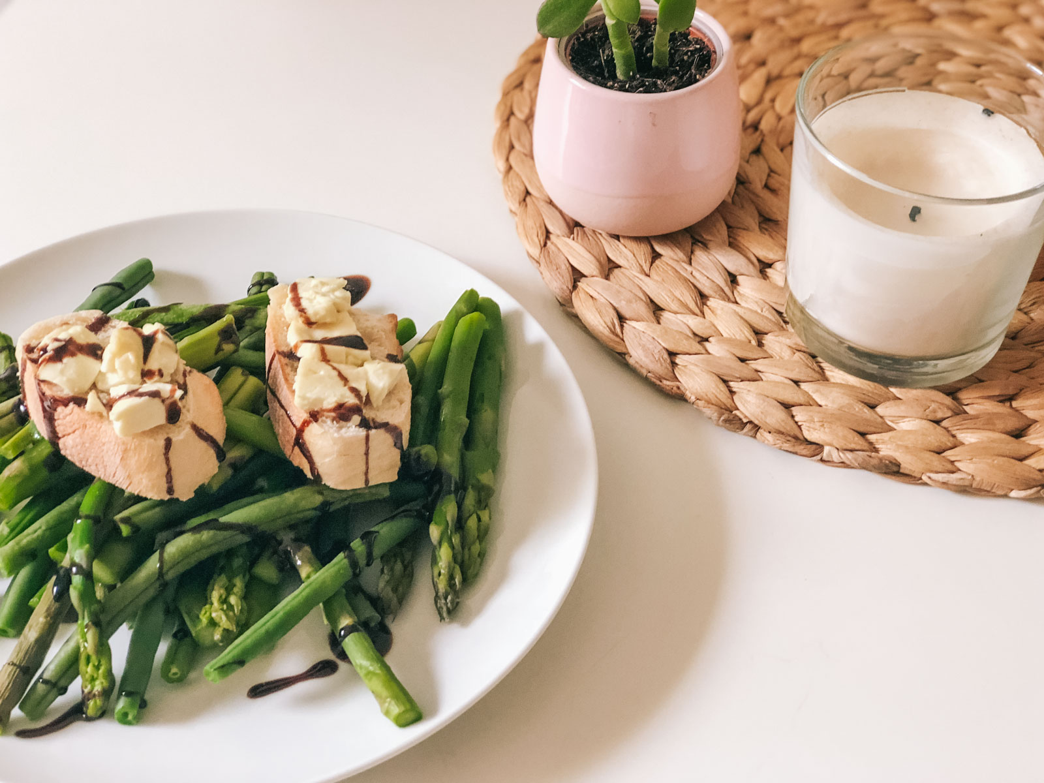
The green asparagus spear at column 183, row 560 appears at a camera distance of 19.2 inches.
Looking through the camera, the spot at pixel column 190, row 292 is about 23.6 inches away.
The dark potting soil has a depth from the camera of 22.8 inches.
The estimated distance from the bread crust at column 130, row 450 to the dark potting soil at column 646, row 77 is 10.1 inches.
